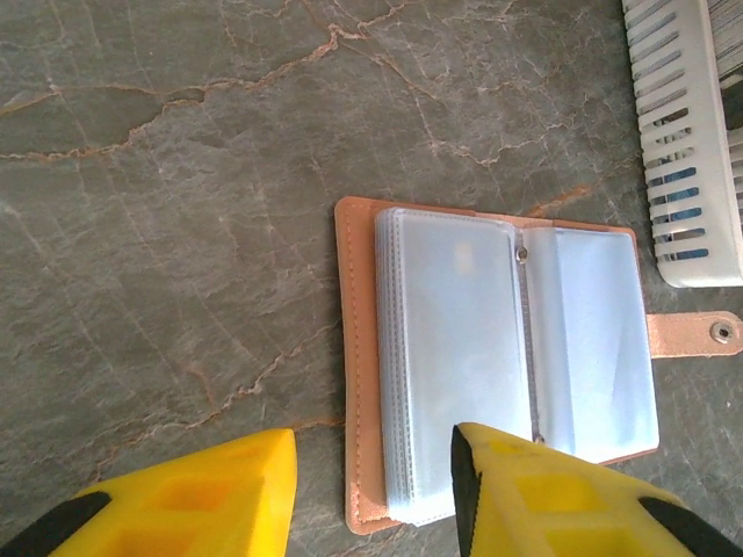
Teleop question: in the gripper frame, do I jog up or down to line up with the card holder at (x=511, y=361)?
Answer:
You'd move down.
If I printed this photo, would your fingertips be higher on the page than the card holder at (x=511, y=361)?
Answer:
No.
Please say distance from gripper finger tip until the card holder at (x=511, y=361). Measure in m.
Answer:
Close to 0.087 meters.
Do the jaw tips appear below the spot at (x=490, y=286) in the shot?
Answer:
Yes.
